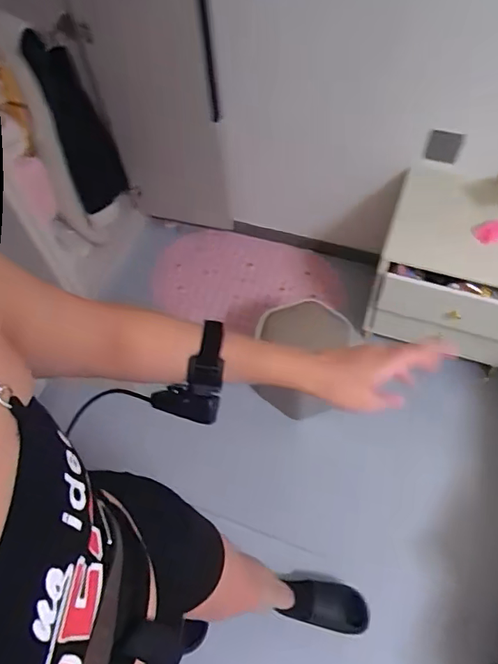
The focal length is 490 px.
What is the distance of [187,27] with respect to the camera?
109.3 centimetres

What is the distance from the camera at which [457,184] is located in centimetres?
134.8

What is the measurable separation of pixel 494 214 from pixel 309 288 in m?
0.64

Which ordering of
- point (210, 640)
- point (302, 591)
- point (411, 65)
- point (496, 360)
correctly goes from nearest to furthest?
point (411, 65)
point (302, 591)
point (496, 360)
point (210, 640)

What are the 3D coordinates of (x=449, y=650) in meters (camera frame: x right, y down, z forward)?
(0.573, 0.909, 1.389)

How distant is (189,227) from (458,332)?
3.336 ft

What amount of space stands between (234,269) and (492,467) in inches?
42.86

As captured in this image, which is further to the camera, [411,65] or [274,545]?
[274,545]

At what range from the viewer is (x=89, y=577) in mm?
350

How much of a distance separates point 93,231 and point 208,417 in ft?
4.19

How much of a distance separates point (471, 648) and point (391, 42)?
1.54 metres

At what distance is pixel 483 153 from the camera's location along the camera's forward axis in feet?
4.23

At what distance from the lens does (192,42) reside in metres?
1.12

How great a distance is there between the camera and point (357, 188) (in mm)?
1333

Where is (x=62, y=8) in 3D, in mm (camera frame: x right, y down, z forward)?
(-470, -814, 1224)

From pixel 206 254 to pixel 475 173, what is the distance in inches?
35.67

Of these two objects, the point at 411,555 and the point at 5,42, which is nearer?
the point at 5,42

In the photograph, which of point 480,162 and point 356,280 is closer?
point 480,162

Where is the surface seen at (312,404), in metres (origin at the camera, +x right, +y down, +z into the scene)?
(0.190, 0.215, 1.448)

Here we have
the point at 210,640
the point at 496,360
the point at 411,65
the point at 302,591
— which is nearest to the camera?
the point at 411,65

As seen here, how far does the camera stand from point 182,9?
41.52 inches

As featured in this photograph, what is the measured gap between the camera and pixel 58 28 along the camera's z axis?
4.202 ft

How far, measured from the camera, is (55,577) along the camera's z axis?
0.28 metres
